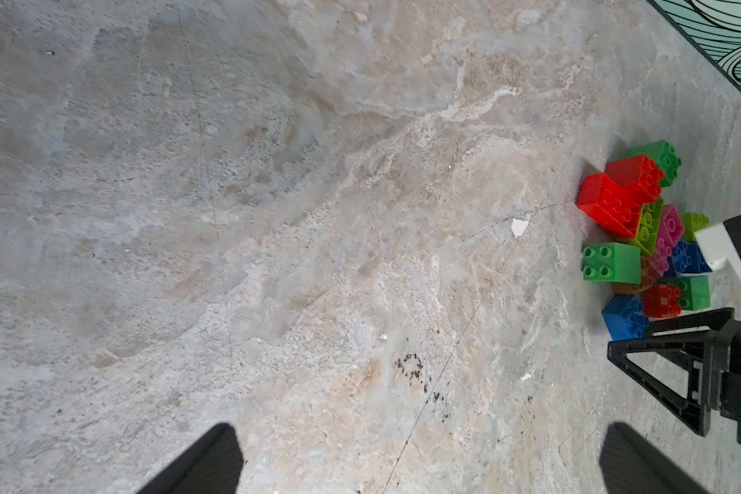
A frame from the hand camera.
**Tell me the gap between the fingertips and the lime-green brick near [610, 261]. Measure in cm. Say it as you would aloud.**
thirty centimetres

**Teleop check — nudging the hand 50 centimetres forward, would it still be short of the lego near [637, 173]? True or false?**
false

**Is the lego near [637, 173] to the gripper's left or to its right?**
right

